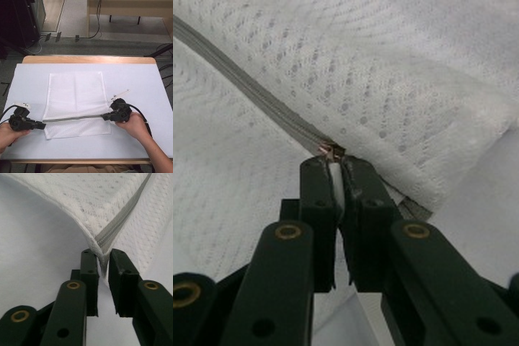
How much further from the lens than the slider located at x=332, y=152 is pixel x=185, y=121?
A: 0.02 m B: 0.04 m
B: 0.04 m
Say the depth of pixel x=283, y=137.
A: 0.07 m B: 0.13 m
B: 0.13 m
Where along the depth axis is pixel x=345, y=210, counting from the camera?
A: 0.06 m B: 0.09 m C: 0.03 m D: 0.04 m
B: 0.09 m
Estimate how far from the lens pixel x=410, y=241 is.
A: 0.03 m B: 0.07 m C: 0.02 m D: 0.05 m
B: 0.07 m
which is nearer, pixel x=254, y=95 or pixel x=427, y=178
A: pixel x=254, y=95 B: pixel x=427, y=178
B: pixel x=427, y=178
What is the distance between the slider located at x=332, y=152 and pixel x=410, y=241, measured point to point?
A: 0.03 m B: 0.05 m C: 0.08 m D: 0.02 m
B: 0.05 m
